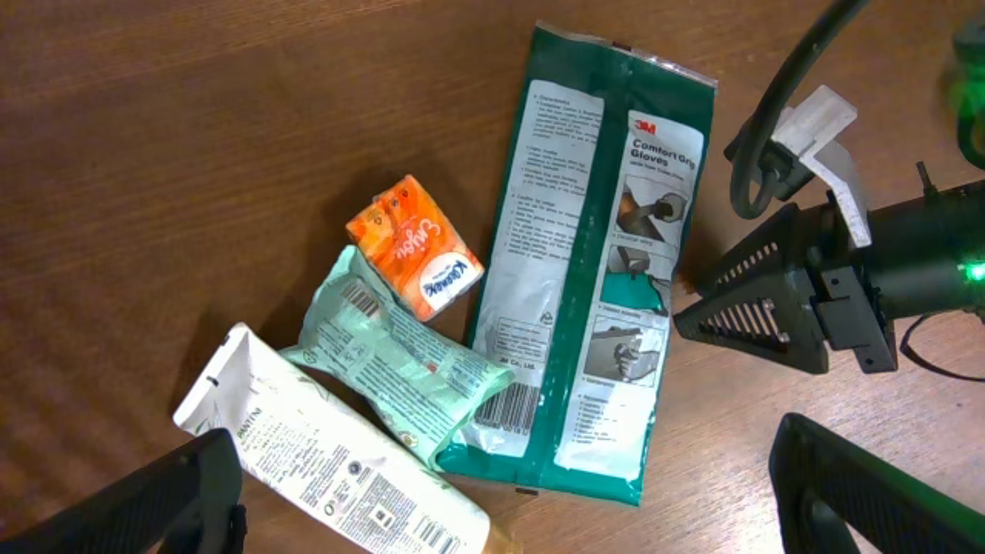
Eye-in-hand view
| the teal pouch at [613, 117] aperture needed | 0.120 metres |
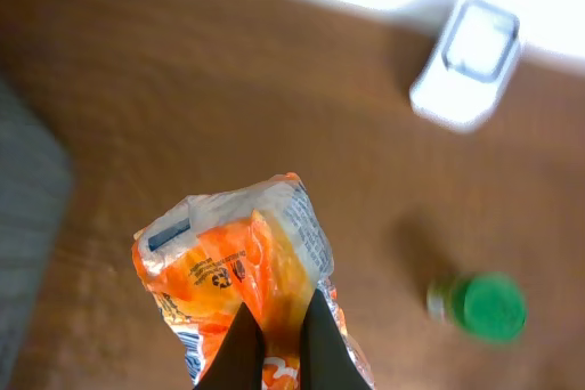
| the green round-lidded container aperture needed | 0.059 metres |
